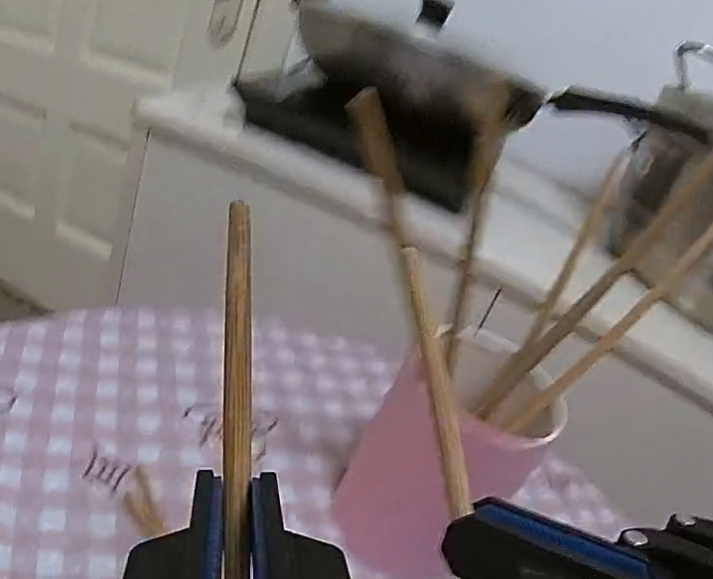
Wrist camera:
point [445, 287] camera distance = 55.2cm
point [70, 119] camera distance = 117.8cm
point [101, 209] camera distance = 124.0cm
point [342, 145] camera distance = 59.0cm
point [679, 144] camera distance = 61.1cm
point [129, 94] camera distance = 111.5cm
